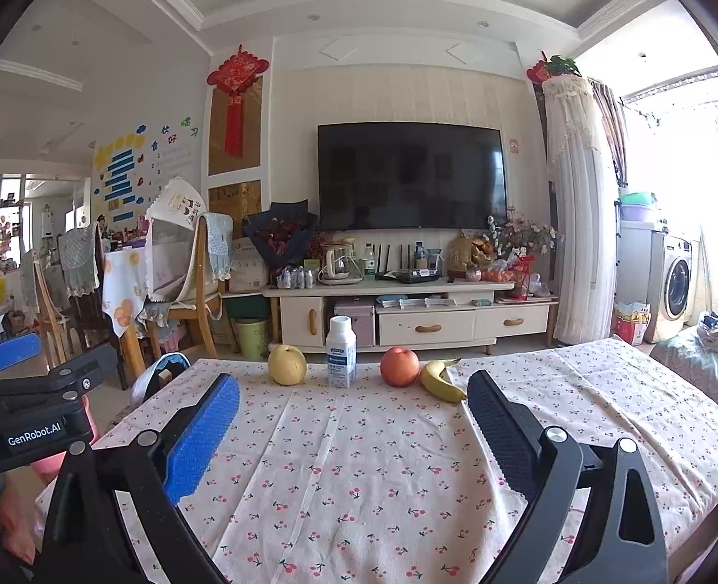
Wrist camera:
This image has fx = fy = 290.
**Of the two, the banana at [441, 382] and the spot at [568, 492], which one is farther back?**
The banana at [441, 382]

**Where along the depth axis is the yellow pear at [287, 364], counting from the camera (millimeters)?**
Approx. 538mm

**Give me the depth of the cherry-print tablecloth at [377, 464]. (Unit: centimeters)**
Approx. 33.4cm

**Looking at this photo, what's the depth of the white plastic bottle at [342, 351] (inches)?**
Approx. 20.8in

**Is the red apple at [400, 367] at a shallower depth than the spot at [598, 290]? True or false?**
True

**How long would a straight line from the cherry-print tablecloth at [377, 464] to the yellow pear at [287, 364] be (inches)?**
Approx. 10.8in

